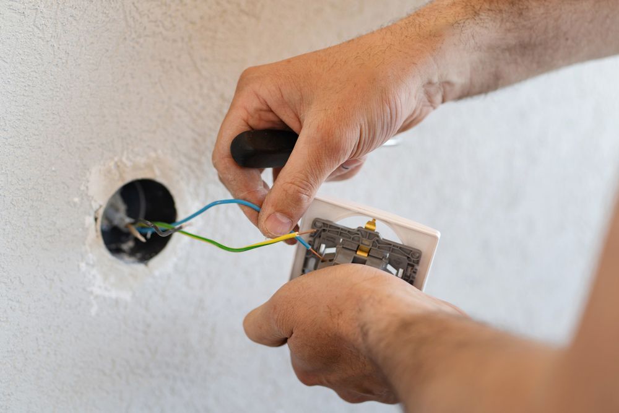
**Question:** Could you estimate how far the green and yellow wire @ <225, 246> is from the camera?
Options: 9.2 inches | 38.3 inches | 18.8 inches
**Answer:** 18.8 inches

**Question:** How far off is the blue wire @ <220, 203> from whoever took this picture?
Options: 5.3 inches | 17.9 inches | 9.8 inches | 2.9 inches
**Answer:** 17.9 inches

